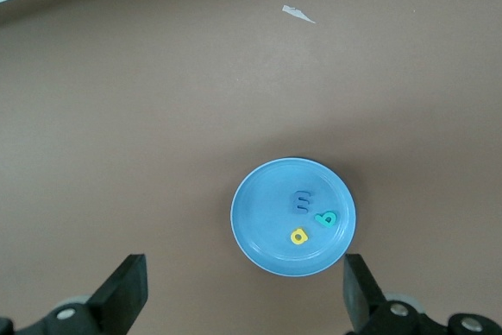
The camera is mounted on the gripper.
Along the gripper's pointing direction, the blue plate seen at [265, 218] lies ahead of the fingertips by 15 in.
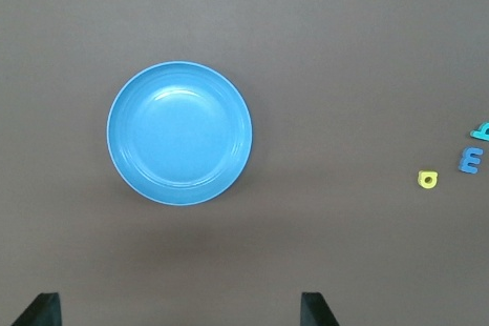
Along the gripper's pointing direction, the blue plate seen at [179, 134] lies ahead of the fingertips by 16 in.
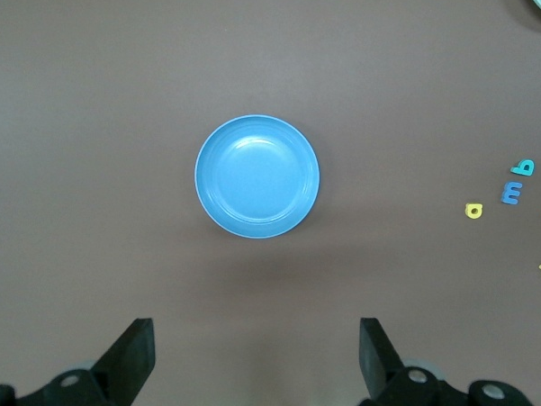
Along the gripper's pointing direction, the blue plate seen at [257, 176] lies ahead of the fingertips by 16 in.
